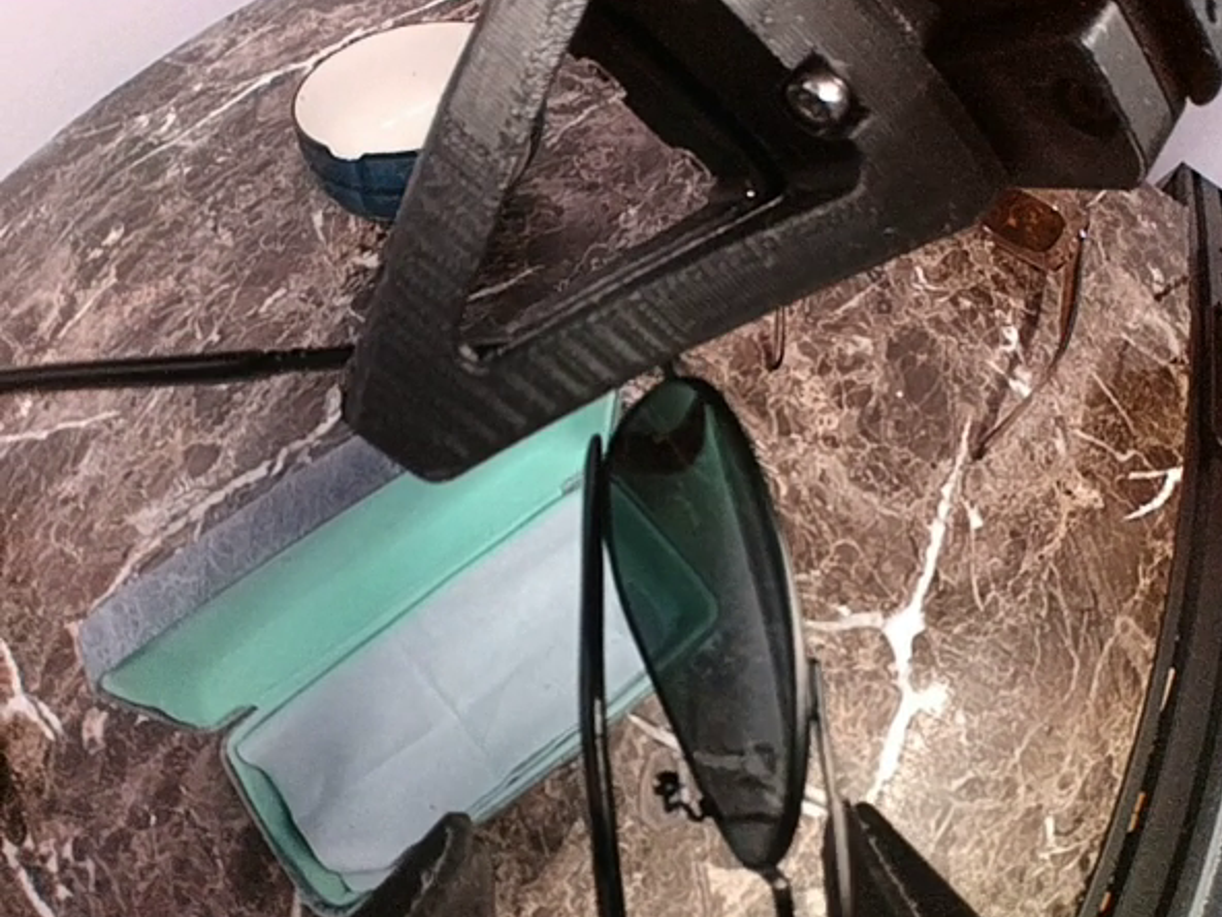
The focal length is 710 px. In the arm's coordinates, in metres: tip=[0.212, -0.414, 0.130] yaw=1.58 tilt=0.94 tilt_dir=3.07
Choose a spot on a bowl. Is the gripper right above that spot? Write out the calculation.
Bowl: at (364, 108)
Going straight down, the gripper lands at: (617, 837)
Gap right in the image ≈ -0.112 m
Gap up in the image ≈ 0.258 m
Image right, in the arm's axes = (cos(yaw), sin(yaw)) = (cos(1.58), sin(1.58)) = (-0.009, 1.000)
Image up, in the arm's axes = (-sin(yaw), cos(yaw)) = (-1.000, -0.009)
Move = gap right * image right + gap up * image up = -0.112 * (-0.009, 1.000) + 0.258 * (-1.000, -0.009) = (-0.257, -0.114) m
New position = tip + move = (0.212, -0.414) + (-0.257, -0.114) = (-0.045, -0.528) m
Length of the move = sqrt((-0.257)^2 + (-0.114)^2) = 0.281 m
Lined up (within 0.02 m)? 0.281 >= 0.02, so no
